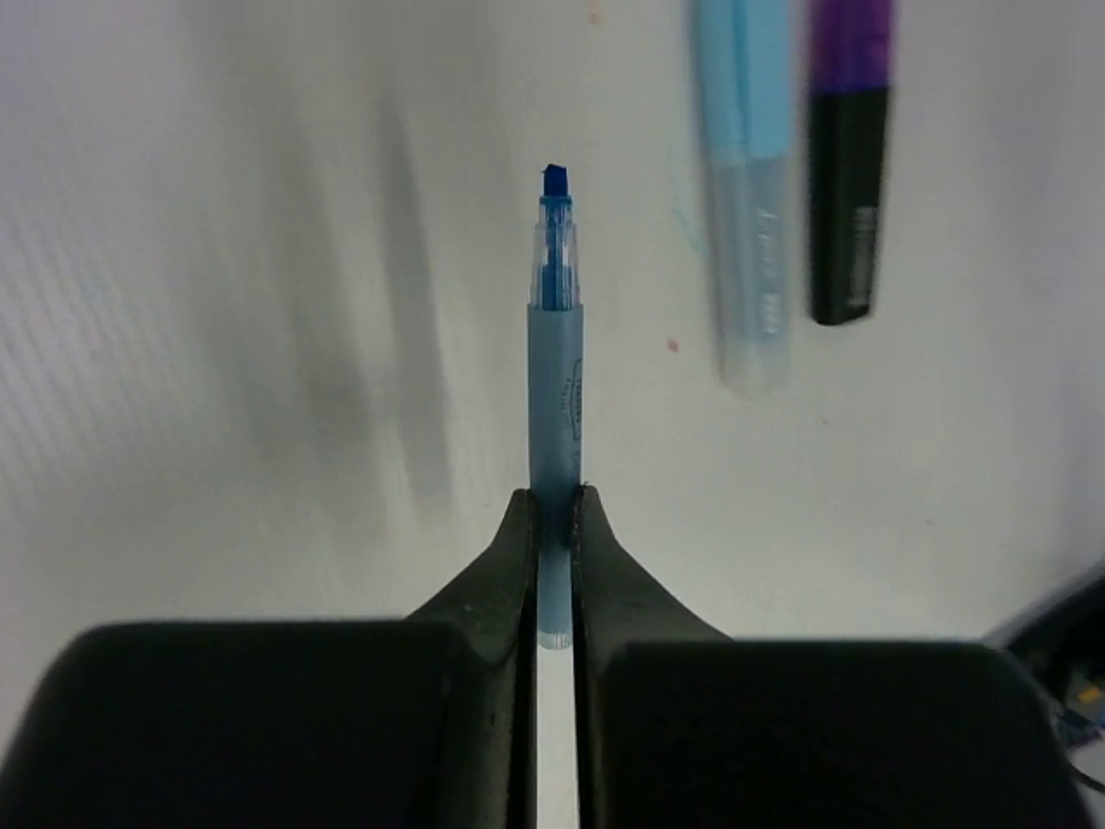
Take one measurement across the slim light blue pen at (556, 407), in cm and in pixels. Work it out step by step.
Actual size ≈ 1.0 cm
Opposite edges: (529, 407), (580, 407)
Size in pixels = 580 - 529 = 51 px
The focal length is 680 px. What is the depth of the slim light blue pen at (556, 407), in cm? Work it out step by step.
Distance from the camera = focal length × actual size / size in pixels = 680 × 1.0 / 51 = 13.3 cm
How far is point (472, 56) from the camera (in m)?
0.165
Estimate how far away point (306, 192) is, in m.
0.155
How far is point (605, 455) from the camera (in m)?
0.216
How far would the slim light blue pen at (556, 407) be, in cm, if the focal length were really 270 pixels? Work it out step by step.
Distance from the camera = focal length × actual size / size in pixels = 270 × 1.0 / 51 = 5.3 cm
